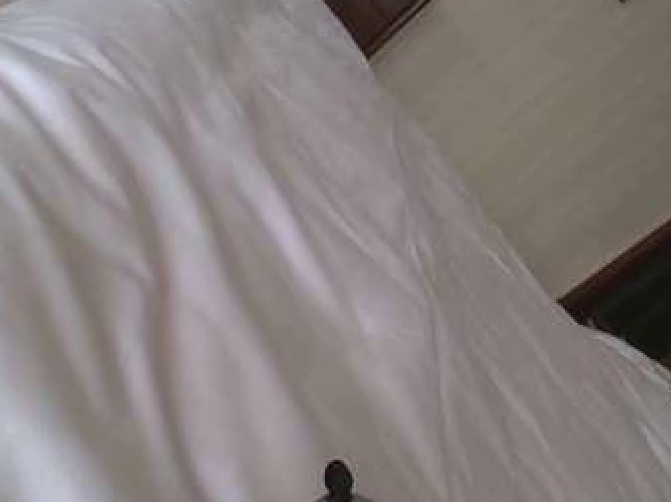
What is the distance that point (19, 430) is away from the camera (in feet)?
0.608

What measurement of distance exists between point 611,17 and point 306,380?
3.424 metres

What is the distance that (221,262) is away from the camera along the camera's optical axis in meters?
0.350

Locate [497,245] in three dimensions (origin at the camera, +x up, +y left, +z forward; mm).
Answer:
(5, -236, 1185)

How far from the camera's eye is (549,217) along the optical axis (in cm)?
373.7

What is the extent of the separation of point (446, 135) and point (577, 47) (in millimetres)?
633

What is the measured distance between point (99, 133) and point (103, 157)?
0.060 feet

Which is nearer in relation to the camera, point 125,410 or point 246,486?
point 125,410

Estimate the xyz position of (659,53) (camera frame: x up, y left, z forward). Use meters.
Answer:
(0.816, -1.350, 3.472)

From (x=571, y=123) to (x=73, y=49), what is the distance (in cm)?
339.9

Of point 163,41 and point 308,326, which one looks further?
point 163,41

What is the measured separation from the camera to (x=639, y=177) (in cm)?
367.6

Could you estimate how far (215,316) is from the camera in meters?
0.311

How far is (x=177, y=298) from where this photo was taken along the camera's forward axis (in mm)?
300

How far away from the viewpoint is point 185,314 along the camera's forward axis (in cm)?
29.6

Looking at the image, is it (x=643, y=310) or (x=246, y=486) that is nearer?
(x=246, y=486)

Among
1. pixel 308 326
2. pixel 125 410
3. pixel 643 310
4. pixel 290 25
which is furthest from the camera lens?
pixel 643 310

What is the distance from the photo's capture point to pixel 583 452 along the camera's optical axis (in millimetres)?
720

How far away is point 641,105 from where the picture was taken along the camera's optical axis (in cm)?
355.0

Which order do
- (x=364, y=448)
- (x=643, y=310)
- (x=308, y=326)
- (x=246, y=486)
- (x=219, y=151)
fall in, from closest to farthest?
(x=246, y=486) → (x=364, y=448) → (x=308, y=326) → (x=219, y=151) → (x=643, y=310)

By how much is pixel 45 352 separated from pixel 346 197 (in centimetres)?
43.1

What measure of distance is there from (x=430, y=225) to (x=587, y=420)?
28.3 centimetres

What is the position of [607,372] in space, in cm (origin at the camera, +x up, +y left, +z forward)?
(-24.6, -54.5, 159.8)
